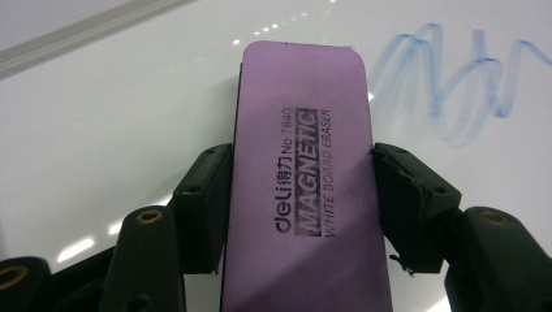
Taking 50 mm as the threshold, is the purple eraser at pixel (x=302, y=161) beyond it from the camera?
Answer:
yep
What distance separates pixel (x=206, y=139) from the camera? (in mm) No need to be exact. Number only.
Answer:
136
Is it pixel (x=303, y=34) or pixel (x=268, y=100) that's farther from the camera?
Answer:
pixel (x=303, y=34)
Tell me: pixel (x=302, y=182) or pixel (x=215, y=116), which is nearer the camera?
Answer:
pixel (x=302, y=182)
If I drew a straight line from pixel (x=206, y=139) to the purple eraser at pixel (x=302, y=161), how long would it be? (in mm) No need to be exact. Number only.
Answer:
63
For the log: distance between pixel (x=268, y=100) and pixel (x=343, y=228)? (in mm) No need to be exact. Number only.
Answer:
48
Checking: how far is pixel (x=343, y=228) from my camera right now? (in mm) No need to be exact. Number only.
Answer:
83
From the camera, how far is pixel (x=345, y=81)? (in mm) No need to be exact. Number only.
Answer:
101
